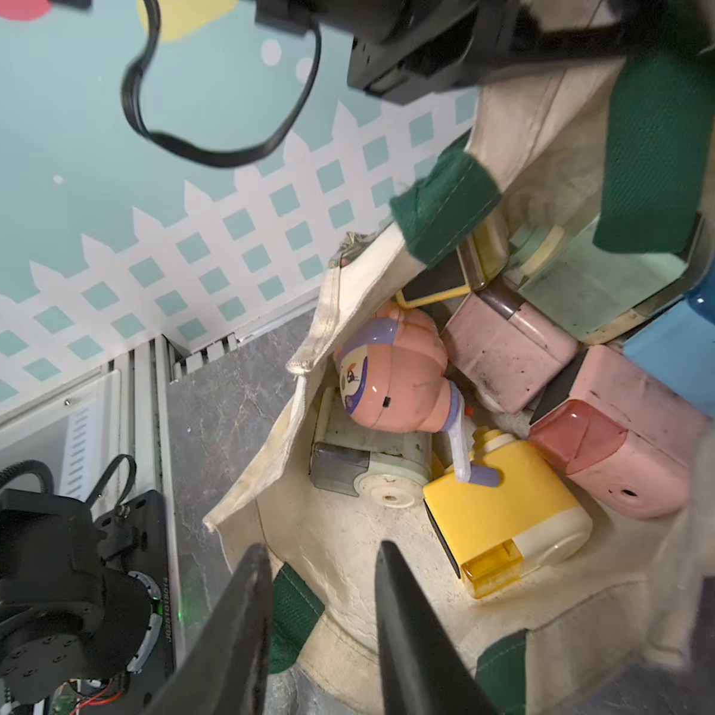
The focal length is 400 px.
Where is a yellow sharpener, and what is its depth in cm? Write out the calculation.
Position in the image: (515, 527)
Opposite edges: (446, 551), (553, 470)
Size in the image = sqrt((553 - 446)^2 + (551 - 470)^2) = 134 px
True size ≈ 8.3 cm
Depth = focal length * true size / size in the image = 400 * 8.3 / 134 = 24.8 cm
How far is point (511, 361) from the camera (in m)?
0.279
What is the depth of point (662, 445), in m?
0.224
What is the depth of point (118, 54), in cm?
34.6
